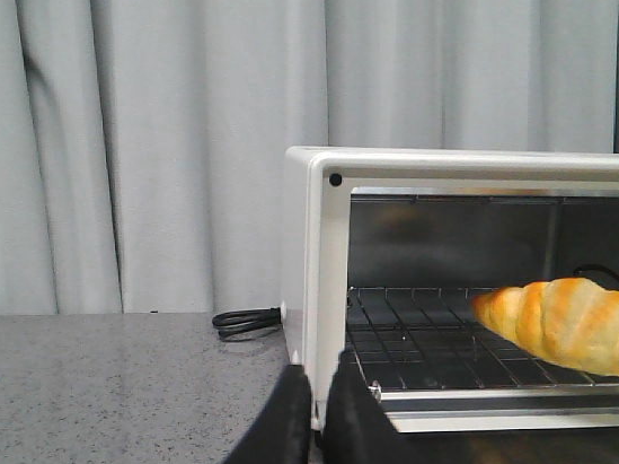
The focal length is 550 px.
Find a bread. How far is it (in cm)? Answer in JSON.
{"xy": [574, 324], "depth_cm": 33.4}
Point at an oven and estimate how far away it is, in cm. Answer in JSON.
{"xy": [399, 235], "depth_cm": 55.4}
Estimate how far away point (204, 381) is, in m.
0.49
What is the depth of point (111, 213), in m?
0.64
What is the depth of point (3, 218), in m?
0.62
